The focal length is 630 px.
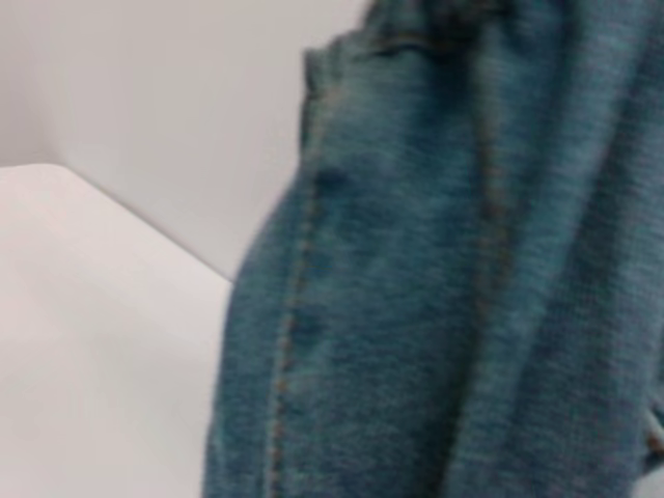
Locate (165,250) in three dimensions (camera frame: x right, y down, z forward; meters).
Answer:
(-0.137, 0.000, 0.496)

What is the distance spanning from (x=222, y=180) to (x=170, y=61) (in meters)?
0.089

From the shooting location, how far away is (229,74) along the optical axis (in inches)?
15.81

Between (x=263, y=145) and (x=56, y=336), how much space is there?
0.173 m

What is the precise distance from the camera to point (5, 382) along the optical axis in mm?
347

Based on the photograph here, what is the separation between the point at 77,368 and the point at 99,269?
11.2 centimetres

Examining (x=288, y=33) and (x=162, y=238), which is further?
(x=162, y=238)

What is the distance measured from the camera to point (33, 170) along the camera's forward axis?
598 mm

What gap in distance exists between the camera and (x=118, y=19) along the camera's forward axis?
1.530ft

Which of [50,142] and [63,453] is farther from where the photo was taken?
[50,142]

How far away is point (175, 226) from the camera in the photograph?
1.644ft

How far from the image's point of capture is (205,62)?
41.4cm

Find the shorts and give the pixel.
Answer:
(415, 312)

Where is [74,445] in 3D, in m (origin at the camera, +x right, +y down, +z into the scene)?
(-0.132, 0.097, 0.315)

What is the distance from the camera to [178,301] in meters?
0.440

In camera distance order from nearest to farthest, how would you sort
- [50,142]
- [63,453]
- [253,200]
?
1. [63,453]
2. [253,200]
3. [50,142]

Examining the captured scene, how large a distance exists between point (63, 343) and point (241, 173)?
0.504ft

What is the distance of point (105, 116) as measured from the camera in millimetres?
522
